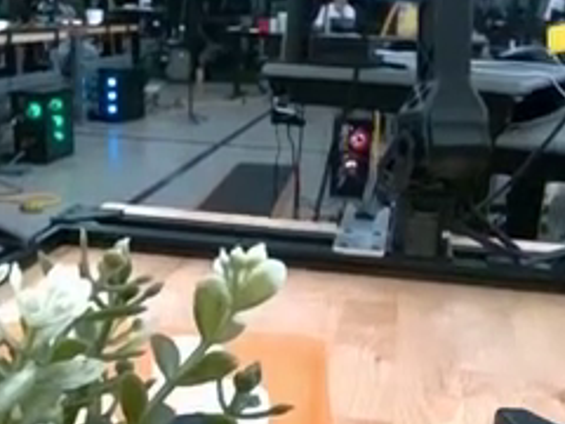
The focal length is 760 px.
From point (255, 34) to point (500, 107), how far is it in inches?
158.13

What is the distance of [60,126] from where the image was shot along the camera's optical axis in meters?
4.315

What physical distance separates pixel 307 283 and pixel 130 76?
4447 millimetres

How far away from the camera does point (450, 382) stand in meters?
0.516

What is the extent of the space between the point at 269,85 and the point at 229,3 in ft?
12.347

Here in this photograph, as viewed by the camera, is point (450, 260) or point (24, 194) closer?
point (450, 260)

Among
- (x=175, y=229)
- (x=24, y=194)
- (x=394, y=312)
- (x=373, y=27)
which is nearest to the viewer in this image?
(x=394, y=312)

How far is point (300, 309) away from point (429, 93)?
0.223 metres

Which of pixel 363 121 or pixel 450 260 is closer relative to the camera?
pixel 450 260

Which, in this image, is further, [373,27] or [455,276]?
[373,27]

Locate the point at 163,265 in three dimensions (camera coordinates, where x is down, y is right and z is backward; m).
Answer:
(0.051, -0.113, -0.723)

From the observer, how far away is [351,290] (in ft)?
2.220

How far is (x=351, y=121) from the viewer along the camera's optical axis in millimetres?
1450

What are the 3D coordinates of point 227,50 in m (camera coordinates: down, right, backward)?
(-1.011, -0.354, -5.000)

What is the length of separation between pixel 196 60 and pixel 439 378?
464.1cm

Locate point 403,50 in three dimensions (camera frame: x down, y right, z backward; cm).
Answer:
(-27.1, 20.6, -134.3)

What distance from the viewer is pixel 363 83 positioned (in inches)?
49.86

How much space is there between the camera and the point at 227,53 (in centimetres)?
500.2

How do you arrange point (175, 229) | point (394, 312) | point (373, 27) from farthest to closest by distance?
point (373, 27) → point (175, 229) → point (394, 312)

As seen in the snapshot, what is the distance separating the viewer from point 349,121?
143.8 cm

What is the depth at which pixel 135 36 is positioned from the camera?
4907mm

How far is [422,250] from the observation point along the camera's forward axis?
725mm

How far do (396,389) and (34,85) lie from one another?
4013 mm
